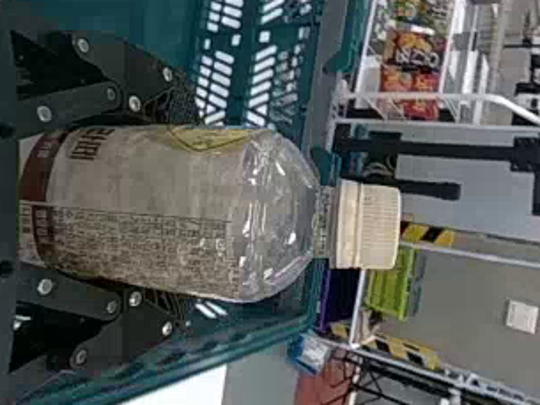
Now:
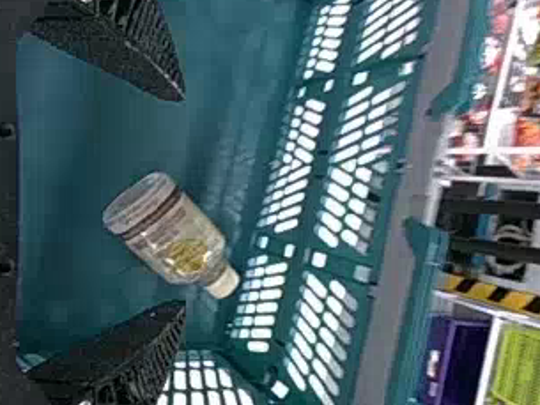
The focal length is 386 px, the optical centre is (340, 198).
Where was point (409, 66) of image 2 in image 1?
[306, 31]
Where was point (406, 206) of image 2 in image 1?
[310, 139]
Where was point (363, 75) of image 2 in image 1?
[267, 34]
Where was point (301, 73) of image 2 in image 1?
[205, 25]
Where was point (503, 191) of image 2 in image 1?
[370, 133]
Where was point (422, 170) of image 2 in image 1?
[321, 113]
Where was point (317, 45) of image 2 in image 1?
[220, 0]
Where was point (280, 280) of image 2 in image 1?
hidden
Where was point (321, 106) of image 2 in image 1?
[230, 59]
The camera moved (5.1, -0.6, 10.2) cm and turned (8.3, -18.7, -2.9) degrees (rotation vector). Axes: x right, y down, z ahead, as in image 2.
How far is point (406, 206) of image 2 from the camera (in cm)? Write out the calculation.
Same point in image 1: (310, 139)
Lens distortion: small
Without the rotation = (310, 139) rotated by (-8.3, 18.7, 2.9) degrees = (440, 197)
Disparity in x = 440 - 406 = 34 px
Pixels from centre = 440 - 340 = 100 px
Depth = (focal length * move right - pixels from centre * move ahead) / disparity = (386 * 5.1 - 100 * 10.2) / 34 = (1968.6 - 1020) / 34 = 948.6 / 34 = 27.9 cm
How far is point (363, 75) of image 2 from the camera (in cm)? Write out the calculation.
Same point in image 1: (267, 34)
Lens distortion: small
Without the rotation = (267, 34) rotated by (-8.3, 18.7, 2.9) degrees = (401, 97)
Disparity in x = 401 - 363 = 38 px
Pixels from centre = 401 - 340 = 61 px
Depth = (focal length * move right - pixels from centre * move ahead) / disparity = (386 * 5.1 - 61 * 10.2) / 38 = (1968.6 - 622.2) / 38 = 1346.4 / 38 = 35.4 cm
